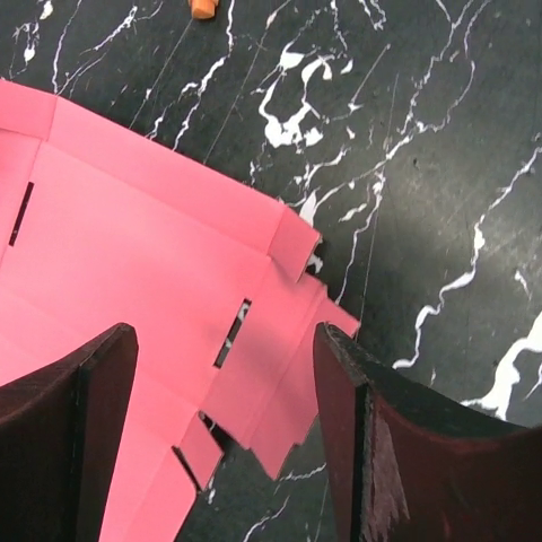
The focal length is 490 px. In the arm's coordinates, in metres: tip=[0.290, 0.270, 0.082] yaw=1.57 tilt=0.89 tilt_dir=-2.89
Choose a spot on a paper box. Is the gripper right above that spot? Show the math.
Paper box: pixel (107, 250)
Spot straight below the gripper: (271, 313)
Offset right in the picture ≈ -0.078 m
Offset up in the picture ≈ 0.028 m
Picture right, in the arm's axes = (cos(yaw), sin(yaw)) = (cos(1.57), sin(1.57)) = (0.001, 1.000)
Picture up, in the arm's axes = (-sin(yaw), cos(yaw)) = (-1.000, 0.001)
Move = offset right × picture right + offset up × picture up = -0.078 × (0.001, 1.000) + 0.028 × (-1.000, 0.001) = (-0.028, -0.078) m
New position = tip + move = (0.290, 0.270) + (-0.028, -0.078) = (0.262, 0.192) m
Distance to move = √((-0.028)² + (-0.078)²) = 0.083 m
Lined up (within 0.02 m)? 0.083 ≥ 0.02, so no
